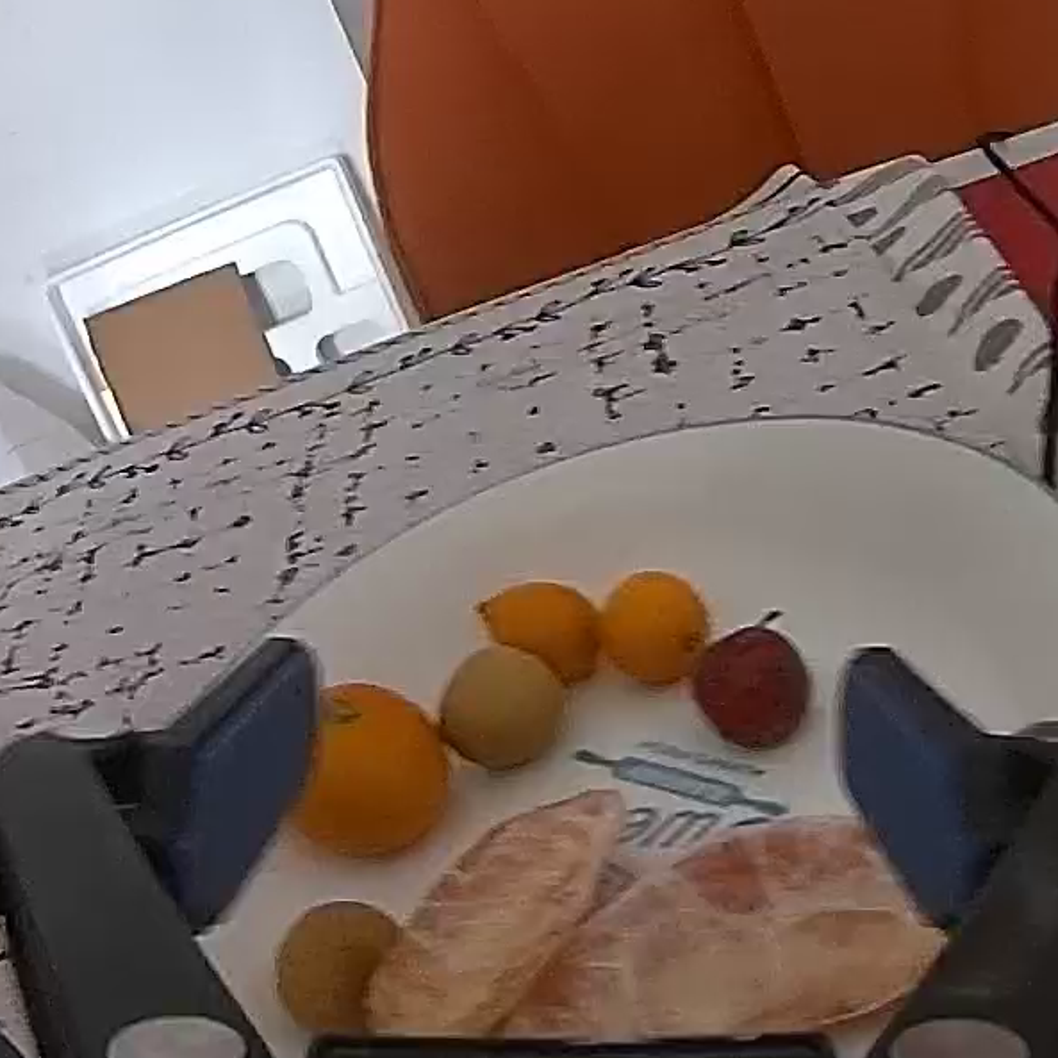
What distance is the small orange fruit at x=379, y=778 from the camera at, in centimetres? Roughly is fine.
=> 27
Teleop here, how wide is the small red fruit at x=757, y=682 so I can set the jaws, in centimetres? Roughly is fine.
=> 2
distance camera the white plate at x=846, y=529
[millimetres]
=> 294
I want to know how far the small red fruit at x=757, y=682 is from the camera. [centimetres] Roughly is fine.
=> 27
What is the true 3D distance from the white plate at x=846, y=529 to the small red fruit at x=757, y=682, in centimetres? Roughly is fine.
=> 5
